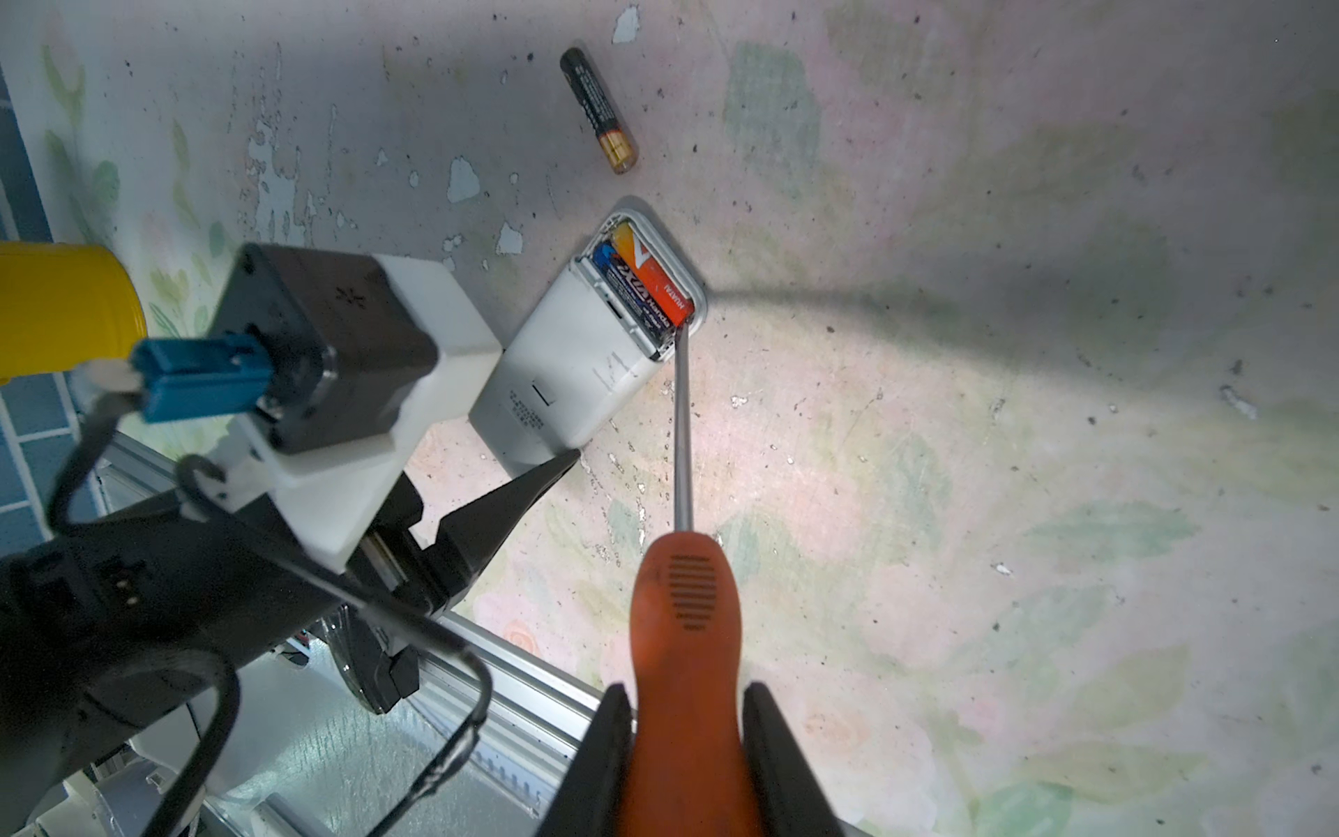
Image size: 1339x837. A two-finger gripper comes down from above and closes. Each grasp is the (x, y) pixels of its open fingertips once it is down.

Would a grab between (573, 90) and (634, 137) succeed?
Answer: No

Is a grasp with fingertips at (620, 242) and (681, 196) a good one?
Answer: No

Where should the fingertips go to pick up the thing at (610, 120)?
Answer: [[575, 142], [633, 82]]

